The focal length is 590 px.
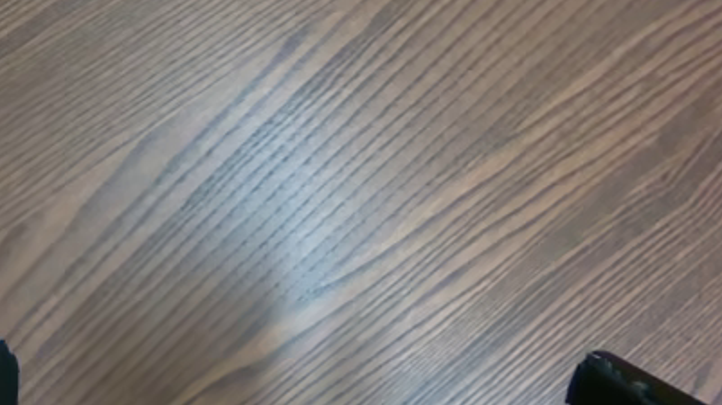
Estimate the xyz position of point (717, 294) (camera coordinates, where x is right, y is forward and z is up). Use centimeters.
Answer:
(19.8, 35.2, -5.1)

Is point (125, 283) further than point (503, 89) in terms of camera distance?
No

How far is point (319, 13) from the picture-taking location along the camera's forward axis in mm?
330

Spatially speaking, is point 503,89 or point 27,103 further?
point 503,89

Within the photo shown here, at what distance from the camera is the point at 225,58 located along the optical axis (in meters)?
0.317

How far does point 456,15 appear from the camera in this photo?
1.134ft

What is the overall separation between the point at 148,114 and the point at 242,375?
0.478 feet

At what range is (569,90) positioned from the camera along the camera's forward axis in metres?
0.353

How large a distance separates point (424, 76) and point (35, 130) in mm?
216

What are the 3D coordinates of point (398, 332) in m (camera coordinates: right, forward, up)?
(0.019, 0.315, -0.067)

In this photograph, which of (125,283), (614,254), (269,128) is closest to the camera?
(125,283)

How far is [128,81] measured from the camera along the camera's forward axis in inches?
11.99

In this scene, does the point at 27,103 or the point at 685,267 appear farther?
the point at 685,267

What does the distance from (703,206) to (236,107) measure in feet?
0.895

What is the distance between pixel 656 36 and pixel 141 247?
326 millimetres

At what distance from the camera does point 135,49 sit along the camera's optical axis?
308 mm

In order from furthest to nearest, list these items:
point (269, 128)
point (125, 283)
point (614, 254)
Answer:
point (614, 254) > point (269, 128) > point (125, 283)

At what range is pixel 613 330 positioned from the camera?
13.30 inches

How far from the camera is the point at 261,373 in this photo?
0.299 meters

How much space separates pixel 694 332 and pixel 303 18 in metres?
0.278

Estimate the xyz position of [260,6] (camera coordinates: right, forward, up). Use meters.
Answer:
(-0.058, 0.324, 0.112)

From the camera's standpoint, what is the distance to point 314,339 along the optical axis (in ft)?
1.005

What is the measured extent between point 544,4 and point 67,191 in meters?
0.294
